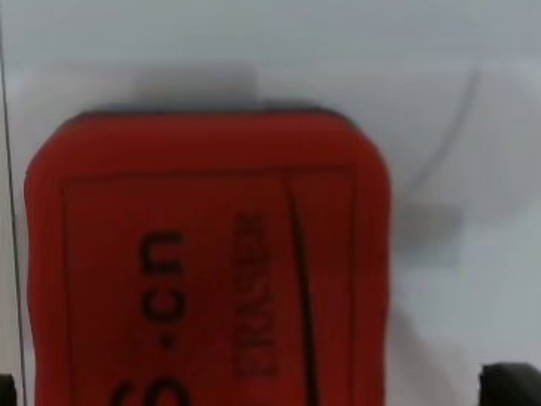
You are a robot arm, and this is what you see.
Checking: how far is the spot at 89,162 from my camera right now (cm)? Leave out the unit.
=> 14.2
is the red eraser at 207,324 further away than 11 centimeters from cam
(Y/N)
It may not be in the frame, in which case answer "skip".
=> Y.
